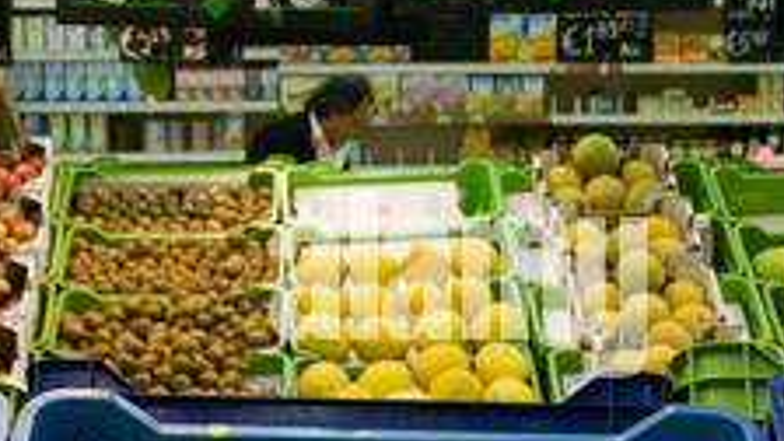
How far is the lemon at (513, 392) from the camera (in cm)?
412.1
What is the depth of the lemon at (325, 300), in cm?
459.8
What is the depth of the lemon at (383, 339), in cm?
440.2
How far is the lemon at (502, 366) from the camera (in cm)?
423.0
